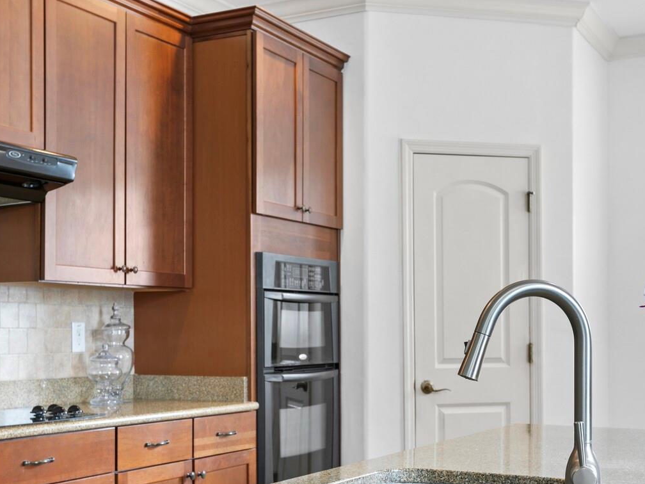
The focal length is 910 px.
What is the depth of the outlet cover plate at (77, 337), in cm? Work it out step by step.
Edge pixels: (78, 321), (78, 353)
Physical size ≈ 13.4 cm
Apparent size = 353 - 321 = 32 px
Depth = focal length × physical size / apparent size = 910 × 13.4 / 32 = 381.1 cm
